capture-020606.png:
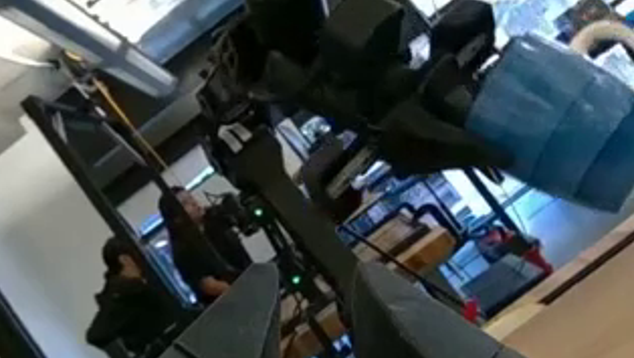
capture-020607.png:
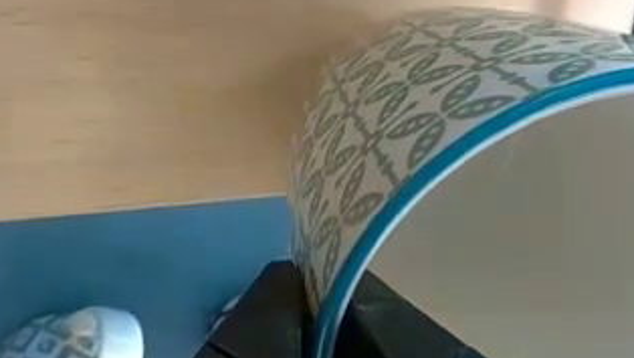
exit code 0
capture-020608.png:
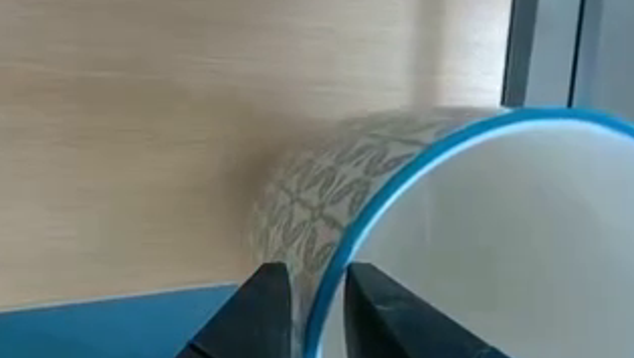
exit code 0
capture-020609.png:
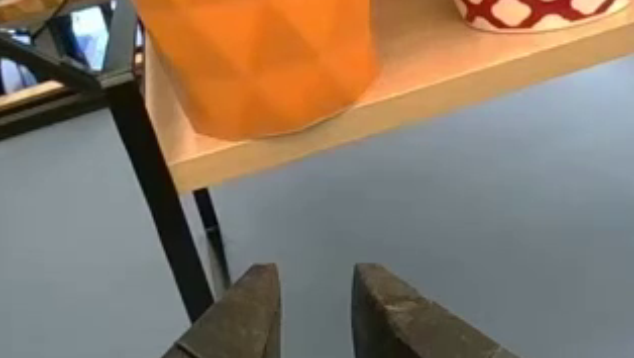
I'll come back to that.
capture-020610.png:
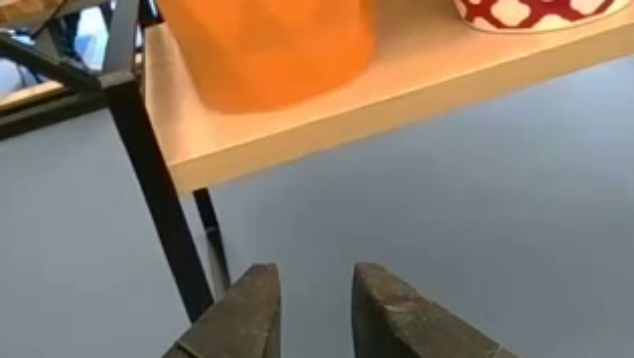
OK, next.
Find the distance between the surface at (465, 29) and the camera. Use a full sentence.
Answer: From the lens, the surface at (465, 29) is about 254 mm away.
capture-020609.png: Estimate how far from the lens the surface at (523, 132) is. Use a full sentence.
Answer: Along the camera's viewing axis, the surface at (523, 132) is 444 mm out.
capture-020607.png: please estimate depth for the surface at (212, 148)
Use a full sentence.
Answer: In camera coordinates, the surface at (212, 148) has a depth of 178 mm.
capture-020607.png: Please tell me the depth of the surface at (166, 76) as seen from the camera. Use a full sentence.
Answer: The surface at (166, 76) has a depth from the camera of 167 mm.
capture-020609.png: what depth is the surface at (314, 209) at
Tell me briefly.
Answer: The surface at (314, 209) sits 413 mm from the camera.
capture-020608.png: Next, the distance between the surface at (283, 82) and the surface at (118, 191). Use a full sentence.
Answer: The distance separating the surface at (283, 82) and the surface at (118, 191) is roughly 62 mm.
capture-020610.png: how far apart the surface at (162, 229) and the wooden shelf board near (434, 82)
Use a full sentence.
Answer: A straight line from the surface at (162, 229) to the wooden shelf board near (434, 82) would be 104 mm long.
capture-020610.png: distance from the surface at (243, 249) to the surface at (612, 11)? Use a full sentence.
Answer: The direct distance between the surface at (243, 249) and the surface at (612, 11) works out to 236 mm.
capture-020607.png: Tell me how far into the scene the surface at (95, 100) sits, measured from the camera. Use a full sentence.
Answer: The estimated depth of the surface at (95, 100) from the camera is 160 mm.
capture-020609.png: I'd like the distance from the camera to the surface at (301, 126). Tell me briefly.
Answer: The surface at (301, 126) is at a depth of 216 mm.
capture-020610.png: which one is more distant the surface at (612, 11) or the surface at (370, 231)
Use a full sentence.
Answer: As for the surface at (612, 11) and the surface at (370, 231), the farther away is the surface at (370, 231).
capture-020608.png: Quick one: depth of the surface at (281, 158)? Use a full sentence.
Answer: Along the camera's viewing axis, the surface at (281, 158) is 213 mm out.
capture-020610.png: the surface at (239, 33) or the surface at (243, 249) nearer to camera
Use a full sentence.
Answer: Comparing how far the surface at (239, 33) and the surface at (243, 249) are from the camera, the nearer is the surface at (239, 33).
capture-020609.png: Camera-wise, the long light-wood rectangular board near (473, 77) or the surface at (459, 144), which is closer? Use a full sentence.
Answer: Of the long light-wood rectangular board near (473, 77) and the surface at (459, 144), the shallower in depth is the long light-wood rectangular board near (473, 77).
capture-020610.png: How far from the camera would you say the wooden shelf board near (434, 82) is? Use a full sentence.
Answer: The depth of the wooden shelf board near (434, 82) is 221 mm.
